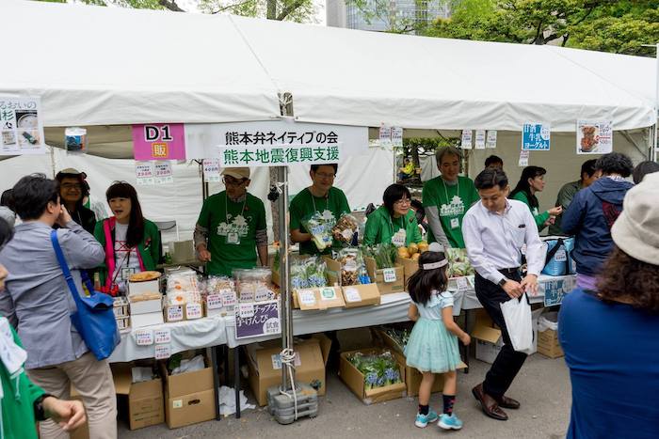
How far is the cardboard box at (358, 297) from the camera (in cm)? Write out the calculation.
Endpoints: (343, 298), (380, 293)
True span: about 28.0 cm
Span in the image = sqrt((380 - 343)^2 + (298 - 293)^2) = 37 px
Focal length: about 480 px
Distance = focal length * true span / span in the image = 480 * 28.0 / 37 = 363.2 cm
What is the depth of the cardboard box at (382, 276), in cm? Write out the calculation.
Endpoints: (366, 268), (403, 268)
True span: about 29.0 cm
Span in the image = 403 - 366 = 37 px
Distance = focal length * true span / span in the image = 480 * 29.0 / 37 = 376.2 cm
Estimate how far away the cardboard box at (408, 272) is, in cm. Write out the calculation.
Endpoints: (405, 257), (405, 288)
True span: about 24.2 cm
Span in the image = 288 - 257 = 31 px
Distance = focal length * true span / span in the image = 480 * 24.2 / 31 = 374.7 cm
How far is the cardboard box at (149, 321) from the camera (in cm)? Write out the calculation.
Endpoints: (130, 322), (163, 317)
True span: about 22.5 cm
Span in the image = sqrt((163 - 130)^2 + (322 - 317)^2) = 33 px
Distance = focal length * true span / span in the image = 480 * 22.5 / 33 = 327.3 cm
